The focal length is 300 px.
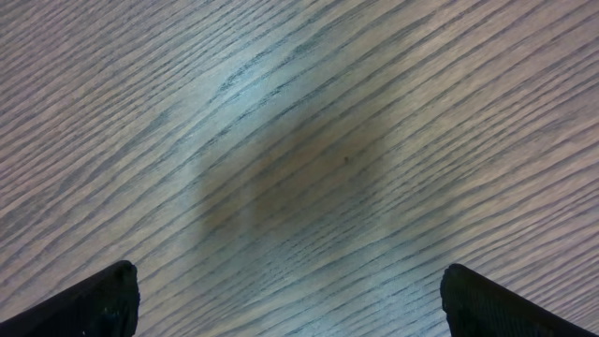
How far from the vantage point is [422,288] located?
18.1 centimetres

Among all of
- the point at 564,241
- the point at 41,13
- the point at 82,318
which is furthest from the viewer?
the point at 564,241

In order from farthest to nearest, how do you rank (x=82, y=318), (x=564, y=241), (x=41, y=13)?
(x=564, y=241) → (x=41, y=13) → (x=82, y=318)

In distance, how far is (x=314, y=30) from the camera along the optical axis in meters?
0.16

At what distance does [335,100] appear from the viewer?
0.16 meters

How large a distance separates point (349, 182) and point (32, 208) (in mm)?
180

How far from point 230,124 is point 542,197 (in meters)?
0.18

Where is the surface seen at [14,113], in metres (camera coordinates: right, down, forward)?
(-0.152, -0.029, 0.162)

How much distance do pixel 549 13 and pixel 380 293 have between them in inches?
6.97

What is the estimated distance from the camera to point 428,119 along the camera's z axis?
0.16 meters

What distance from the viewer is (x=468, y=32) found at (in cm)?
15.7

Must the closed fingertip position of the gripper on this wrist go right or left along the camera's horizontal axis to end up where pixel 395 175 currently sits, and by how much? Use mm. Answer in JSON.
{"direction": "right", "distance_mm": 55}

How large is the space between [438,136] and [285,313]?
0.14 metres

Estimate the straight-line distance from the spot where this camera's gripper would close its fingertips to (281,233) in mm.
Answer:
80

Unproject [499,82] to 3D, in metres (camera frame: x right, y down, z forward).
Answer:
(0.109, -0.045, 0.162)

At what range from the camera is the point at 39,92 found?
16.0 cm

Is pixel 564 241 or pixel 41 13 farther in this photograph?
pixel 564 241

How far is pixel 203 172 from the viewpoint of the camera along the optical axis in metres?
0.17

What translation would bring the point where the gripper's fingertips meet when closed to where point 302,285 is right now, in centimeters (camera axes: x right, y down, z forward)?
(0.4, 3.5, 8.5)

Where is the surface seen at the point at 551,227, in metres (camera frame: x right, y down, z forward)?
(0.149, 0.035, 0.176)

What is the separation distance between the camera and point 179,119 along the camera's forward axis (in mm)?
163

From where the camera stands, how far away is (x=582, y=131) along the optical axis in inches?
6.55

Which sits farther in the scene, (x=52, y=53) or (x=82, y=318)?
(x=52, y=53)

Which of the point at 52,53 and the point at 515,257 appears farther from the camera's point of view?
the point at 515,257

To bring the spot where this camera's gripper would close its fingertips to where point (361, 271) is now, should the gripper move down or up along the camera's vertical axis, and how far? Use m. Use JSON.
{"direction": "down", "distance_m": 0.026}

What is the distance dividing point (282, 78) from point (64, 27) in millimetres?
115

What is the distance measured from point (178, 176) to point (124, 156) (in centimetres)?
3.1
